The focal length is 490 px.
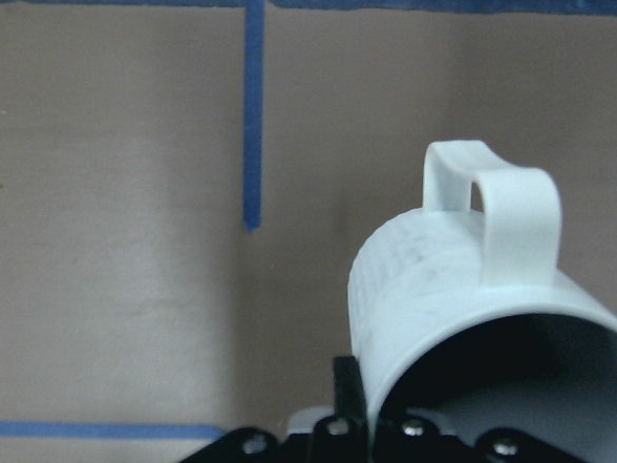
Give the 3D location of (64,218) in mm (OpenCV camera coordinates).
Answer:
(-138, -7, 281)

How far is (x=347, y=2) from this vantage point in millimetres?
259

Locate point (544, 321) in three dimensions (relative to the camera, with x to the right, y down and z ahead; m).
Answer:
(0.092, 0.035, 0.188)

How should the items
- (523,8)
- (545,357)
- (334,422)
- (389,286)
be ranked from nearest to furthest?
(334,422) < (389,286) < (545,357) < (523,8)

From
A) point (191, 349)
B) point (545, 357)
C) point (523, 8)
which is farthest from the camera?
point (191, 349)

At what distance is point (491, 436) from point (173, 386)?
0.24m

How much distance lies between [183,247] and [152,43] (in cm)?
11.2

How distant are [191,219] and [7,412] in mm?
168

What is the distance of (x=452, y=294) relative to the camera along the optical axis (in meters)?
0.14

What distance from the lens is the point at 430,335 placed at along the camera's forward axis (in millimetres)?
127

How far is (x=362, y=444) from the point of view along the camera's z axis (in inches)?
4.29

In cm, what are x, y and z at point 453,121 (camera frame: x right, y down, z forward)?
(8.1, -6.1, 27.1)

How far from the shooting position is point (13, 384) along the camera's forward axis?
0.30 metres

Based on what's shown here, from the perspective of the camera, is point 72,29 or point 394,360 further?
point 72,29

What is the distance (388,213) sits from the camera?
0.919 ft

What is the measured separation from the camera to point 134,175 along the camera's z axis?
27.6 centimetres

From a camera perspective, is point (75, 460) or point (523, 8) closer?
point (523, 8)

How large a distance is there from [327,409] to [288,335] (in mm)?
173

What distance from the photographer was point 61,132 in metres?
0.27

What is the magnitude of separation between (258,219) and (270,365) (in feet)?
0.29

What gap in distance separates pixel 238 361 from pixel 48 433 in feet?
0.42

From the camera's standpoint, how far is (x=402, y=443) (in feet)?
0.35

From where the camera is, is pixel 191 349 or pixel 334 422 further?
pixel 191 349
